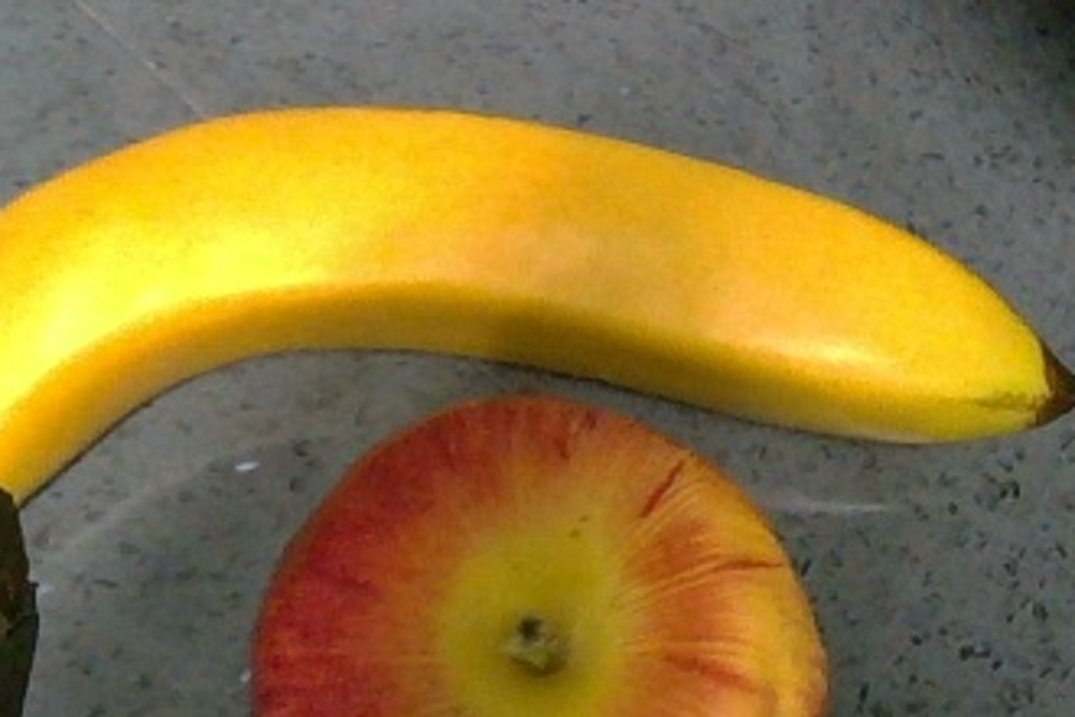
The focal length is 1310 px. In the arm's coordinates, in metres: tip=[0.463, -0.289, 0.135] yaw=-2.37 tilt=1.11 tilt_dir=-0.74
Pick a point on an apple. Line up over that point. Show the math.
Apple: at (542, 689)
Going straight down, the gripper lands at: (549, 661)
Gap right in the image ~ -0.001 m
Gap up in the image ~ -0.003 m
Image right, in the arm's axes = (cos(yaw), sin(yaw)) = (cos(-2.37), sin(-2.37)) = (-0.717, -0.697)
Image up, in the arm's axes = (-sin(yaw), cos(yaw)) = (0.697, -0.717)
Move = gap right * image right + gap up * image up = -0.001 * (-0.717, -0.697) + (-0.003) * (0.697, -0.717) = (-0.001, 0.003) m
Target = tip + move = (0.463, -0.289) + (-0.001, 0.003) = (0.462, -0.286) m
Length of the move = sqrt((-0.001)**2 + 0.003**2) = 0.003 m
Already lined up (within 0.02 m)? 0.003 < 0.02, so yes
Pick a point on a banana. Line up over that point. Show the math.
Banana: at (431, 262)
Going straight down, the gripper lands at: (549, 661)
Gap right in the image ~ -0.016 m
Gap up in the image ~ 0.068 m
Image right, in the arm's axes = (cos(yaw), sin(yaw)) = (cos(-2.37), sin(-2.37)) = (-0.717, -0.697)
Image up, in the arm's axes = (-sin(yaw), cos(yaw)) = (0.697, -0.717)
Move = gap right * image right + gap up * image up = -0.016 * (-0.717, -0.697) + 0.068 * (0.697, -0.717) = (0.059, -0.038) m
Target = tip + move = (0.463, -0.289) + (0.059, -0.038) = (0.522, -0.327) m
Length of the move = sqrt(0.059**2 + (-0.038)**2) = 0.070 m
Already lined up (within 0.02 m)? 0.070 >= 0.02, so no
